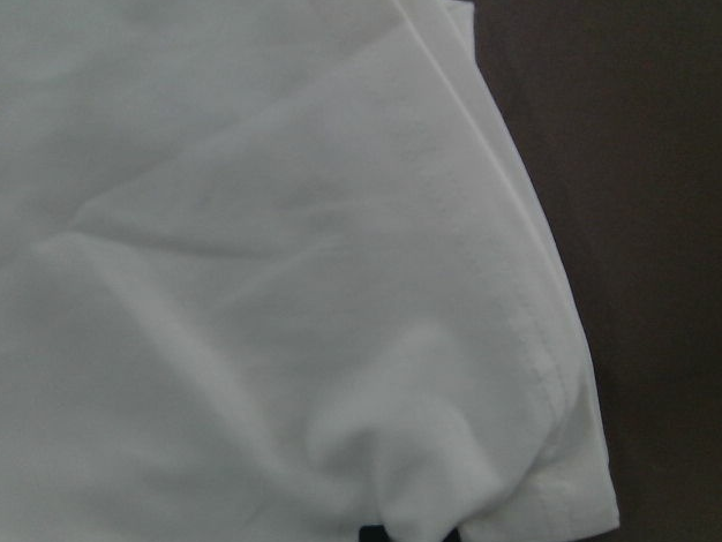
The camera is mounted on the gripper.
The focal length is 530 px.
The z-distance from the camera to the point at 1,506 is 15 centimeters.
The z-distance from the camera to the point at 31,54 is 16 centimeters.
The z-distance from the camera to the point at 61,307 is 15 centimeters.
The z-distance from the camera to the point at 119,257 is 16 centimeters.
